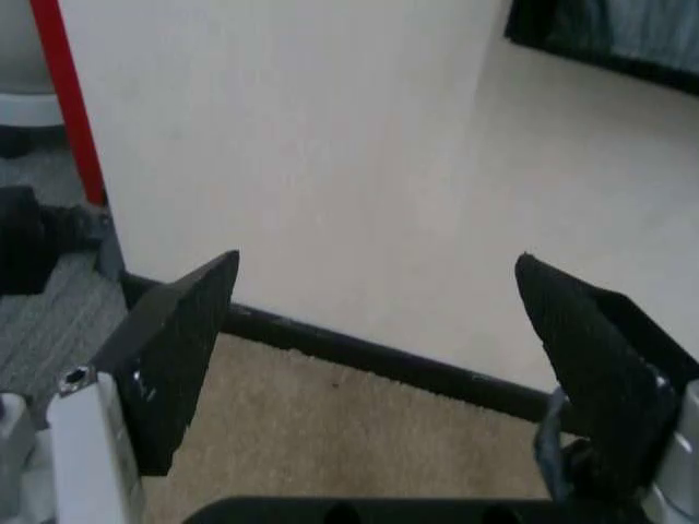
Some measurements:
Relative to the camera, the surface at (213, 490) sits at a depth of 0.428 metres.
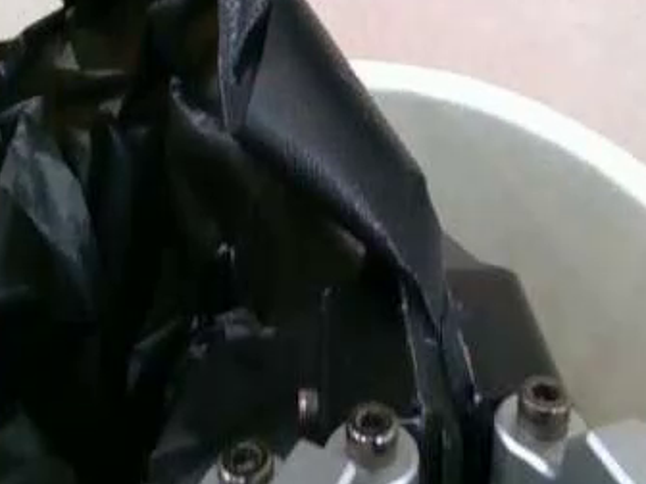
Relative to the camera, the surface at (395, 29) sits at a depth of 0.433 metres.
